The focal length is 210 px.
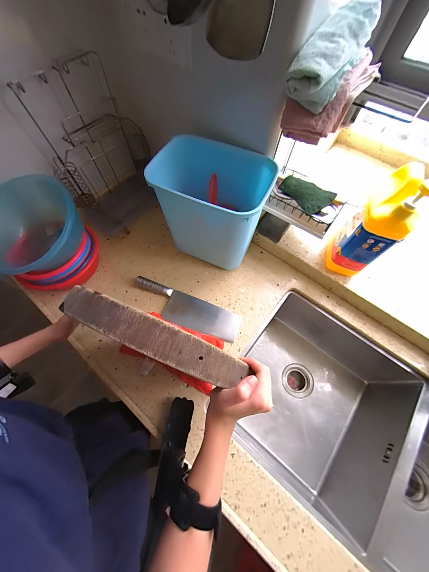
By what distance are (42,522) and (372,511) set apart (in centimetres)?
64.1

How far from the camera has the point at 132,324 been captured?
0.230 metres

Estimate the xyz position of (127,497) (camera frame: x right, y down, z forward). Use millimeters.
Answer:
(-146, 353, 348)

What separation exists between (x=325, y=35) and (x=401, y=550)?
1.296 m

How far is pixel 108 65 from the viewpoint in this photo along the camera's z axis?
0.724 m

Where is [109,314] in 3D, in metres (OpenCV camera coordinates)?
(-0.118, 0.032, 0.235)

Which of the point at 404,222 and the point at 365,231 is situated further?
the point at 365,231

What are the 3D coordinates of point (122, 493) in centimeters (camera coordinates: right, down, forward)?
(-15.2, 34.1, 34.3)

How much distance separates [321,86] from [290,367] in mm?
755

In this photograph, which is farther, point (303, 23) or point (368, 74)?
point (368, 74)

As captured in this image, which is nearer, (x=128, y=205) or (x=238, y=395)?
(x=238, y=395)

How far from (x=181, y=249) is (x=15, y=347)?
18.09 inches

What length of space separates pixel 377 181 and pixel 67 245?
110.7cm

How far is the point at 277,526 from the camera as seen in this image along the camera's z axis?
0.416m

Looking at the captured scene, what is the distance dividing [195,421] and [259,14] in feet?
2.572

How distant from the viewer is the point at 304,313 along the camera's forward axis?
0.748m

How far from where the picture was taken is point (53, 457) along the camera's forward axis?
239 mm

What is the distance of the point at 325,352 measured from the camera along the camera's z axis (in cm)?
77.4

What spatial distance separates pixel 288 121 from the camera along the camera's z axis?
0.389 m

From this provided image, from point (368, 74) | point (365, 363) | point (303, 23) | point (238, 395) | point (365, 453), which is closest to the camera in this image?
point (238, 395)

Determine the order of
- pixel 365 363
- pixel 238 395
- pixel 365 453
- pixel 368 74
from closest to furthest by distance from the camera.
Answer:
1. pixel 238 395
2. pixel 368 74
3. pixel 365 453
4. pixel 365 363

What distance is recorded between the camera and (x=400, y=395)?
57.6cm

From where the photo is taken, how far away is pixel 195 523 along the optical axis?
0.793 feet
